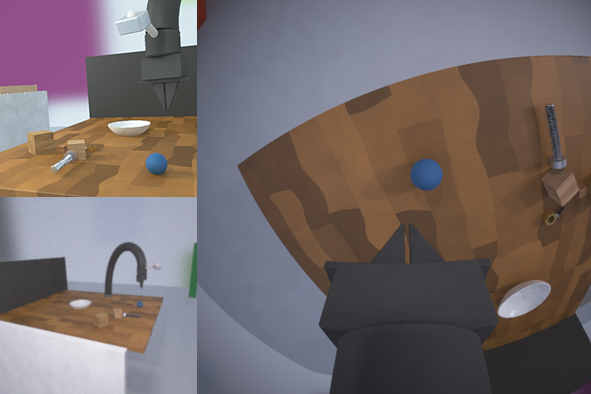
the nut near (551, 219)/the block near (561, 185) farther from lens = nut
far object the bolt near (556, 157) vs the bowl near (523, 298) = bowl
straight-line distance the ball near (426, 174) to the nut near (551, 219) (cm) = 27.7
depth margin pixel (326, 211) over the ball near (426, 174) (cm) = 8.3
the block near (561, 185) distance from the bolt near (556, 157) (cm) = 4.4
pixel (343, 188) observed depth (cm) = 30.3
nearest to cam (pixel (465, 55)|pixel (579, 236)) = pixel (579, 236)
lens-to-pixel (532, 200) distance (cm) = 29.1
